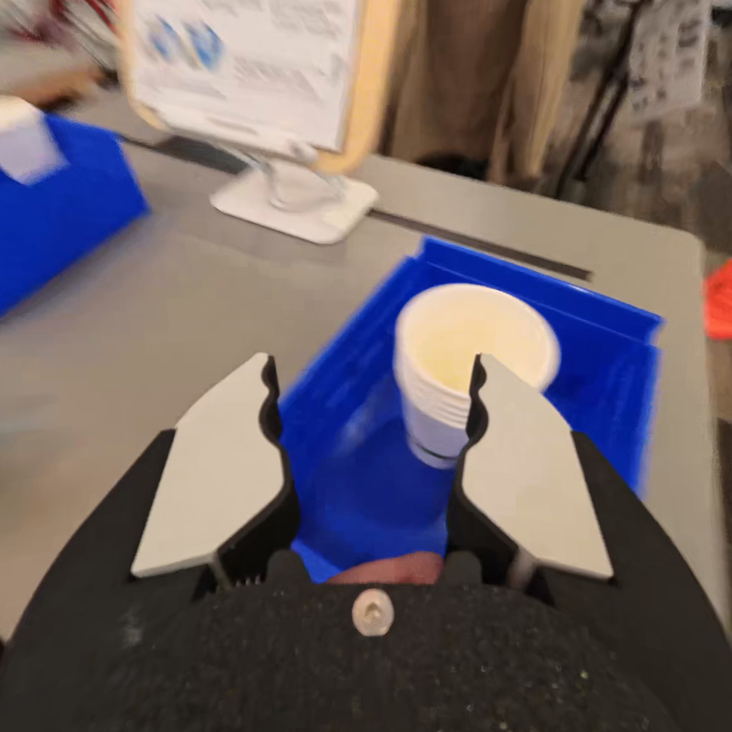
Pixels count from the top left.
1. Order point (639,444) and point (696,498) by distance to the camera: which is closest?
When point (639,444) and point (696,498) are compared by distance to the camera, the closer is point (639,444).
2. Is point (60,369) in front of point (673,16), as seen from the camera?
yes
3. Which object has the greater depth, point (477,258) or point (702,144)?
Looking at point (477,258) and point (702,144), the one further back is point (702,144).
4. If you measured straight from point (673,16) to point (60,369) with a ruler, what would you get?
Going straight from point (673,16) to point (60,369) covers 244.5 cm.
5. What's the distance from my viewpoint to point (387,168)?
The picture puts point (387,168) at a depth of 61.4 cm.
